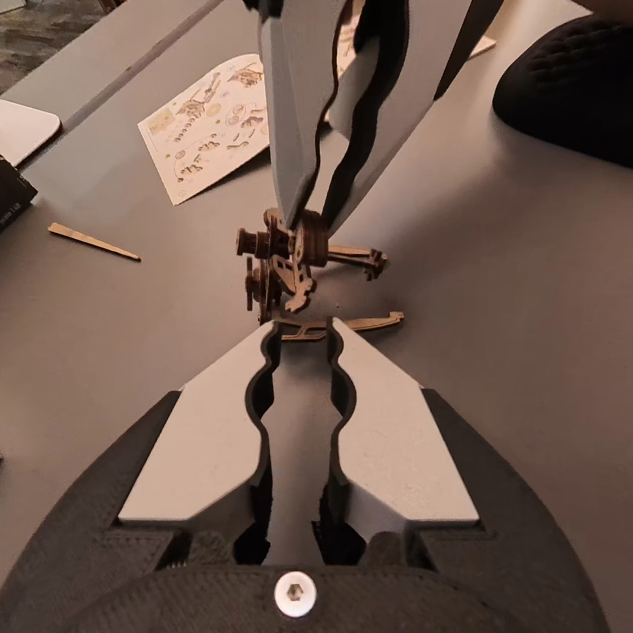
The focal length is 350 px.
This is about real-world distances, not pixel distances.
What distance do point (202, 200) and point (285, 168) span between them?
6.68 inches

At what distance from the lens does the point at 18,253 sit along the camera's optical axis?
28.7 cm

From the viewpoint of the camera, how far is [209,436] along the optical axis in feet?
0.25

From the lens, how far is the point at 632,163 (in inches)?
9.06

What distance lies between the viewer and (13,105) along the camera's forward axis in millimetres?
425

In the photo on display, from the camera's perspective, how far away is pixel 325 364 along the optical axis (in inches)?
7.58

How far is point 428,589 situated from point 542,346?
0.548ft

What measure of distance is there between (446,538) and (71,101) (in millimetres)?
542

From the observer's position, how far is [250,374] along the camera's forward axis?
0.10 m

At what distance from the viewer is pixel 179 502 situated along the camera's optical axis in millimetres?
62

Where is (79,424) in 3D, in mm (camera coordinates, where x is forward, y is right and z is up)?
(194, -141, -66)

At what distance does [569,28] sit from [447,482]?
1.188ft

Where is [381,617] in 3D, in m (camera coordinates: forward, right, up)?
(0.043, 0.009, -0.042)

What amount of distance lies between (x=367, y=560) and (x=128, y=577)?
0.128 ft

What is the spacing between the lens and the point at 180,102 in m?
0.36

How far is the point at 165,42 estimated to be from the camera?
0.45 meters

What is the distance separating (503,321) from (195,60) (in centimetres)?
42.6

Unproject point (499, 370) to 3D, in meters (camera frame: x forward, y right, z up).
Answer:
(0.176, 0.092, -0.030)
